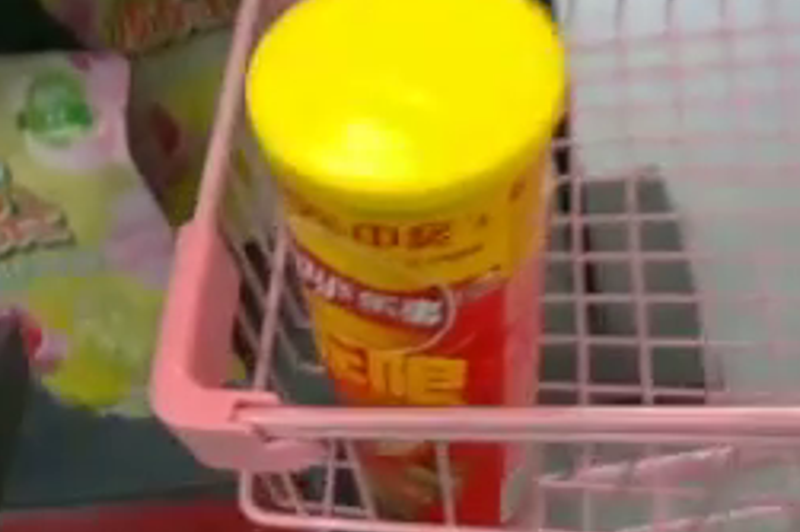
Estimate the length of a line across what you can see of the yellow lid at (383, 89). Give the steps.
Physical size: about 6.7 cm
Endpoints: (247, 89), (565, 89)
Size in the image = 565 - 247 = 318 px
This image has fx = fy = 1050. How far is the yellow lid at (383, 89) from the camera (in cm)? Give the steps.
Depth = focal length * physical size / size in the image = 1050 * 6.7 / 318 = 22.1 cm
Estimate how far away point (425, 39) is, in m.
0.223
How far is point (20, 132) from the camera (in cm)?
46.0
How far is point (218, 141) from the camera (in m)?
0.364
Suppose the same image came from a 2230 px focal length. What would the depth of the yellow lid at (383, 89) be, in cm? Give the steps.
Depth = focal length * physical size / size in the image = 2230 * 6.7 / 318 = 47.0 cm
